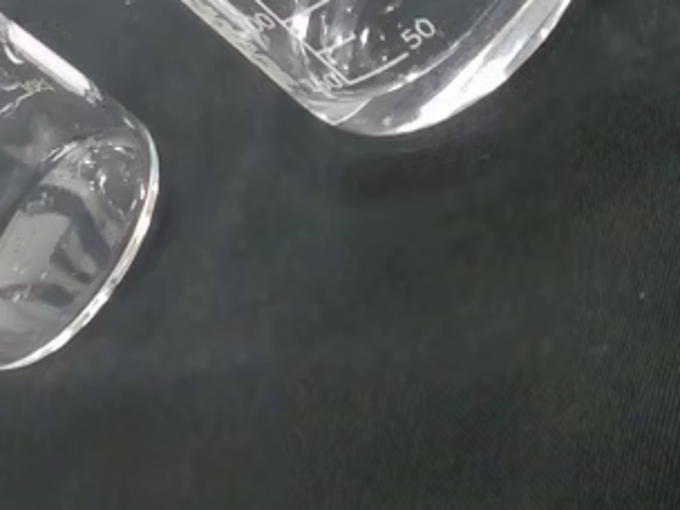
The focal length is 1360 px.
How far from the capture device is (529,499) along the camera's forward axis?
0.182 meters

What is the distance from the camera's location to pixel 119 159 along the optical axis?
0.908ft

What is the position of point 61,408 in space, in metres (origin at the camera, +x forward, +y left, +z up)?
(0.262, 0.053, -0.029)

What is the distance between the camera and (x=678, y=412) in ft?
0.571

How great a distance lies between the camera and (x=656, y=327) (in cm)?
18.3

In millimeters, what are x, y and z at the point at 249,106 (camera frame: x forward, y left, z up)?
(274, 18, 30)

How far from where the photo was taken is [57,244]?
0.881 ft

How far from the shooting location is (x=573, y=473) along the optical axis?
180 mm

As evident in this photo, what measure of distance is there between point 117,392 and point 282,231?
0.143ft

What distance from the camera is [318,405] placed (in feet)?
0.710

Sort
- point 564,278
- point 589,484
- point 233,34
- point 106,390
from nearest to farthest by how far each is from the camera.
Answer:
point 589,484, point 564,278, point 233,34, point 106,390

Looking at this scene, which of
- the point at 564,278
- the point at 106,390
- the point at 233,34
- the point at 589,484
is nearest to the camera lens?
the point at 589,484

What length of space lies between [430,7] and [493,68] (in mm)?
16

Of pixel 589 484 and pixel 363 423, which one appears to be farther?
pixel 363 423

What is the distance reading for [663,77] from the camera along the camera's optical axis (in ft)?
0.673

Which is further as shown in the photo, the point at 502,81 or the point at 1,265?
the point at 1,265

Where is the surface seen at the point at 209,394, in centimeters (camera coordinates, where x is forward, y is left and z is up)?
(23.5, 2.2, -2.4)

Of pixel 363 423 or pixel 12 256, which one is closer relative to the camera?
pixel 363 423

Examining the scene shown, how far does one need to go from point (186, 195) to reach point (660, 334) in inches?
4.63

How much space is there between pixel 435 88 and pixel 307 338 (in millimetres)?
47

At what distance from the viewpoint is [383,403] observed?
0.681 ft

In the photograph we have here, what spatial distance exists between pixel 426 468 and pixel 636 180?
0.051 meters

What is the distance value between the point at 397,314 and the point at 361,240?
0.020 meters
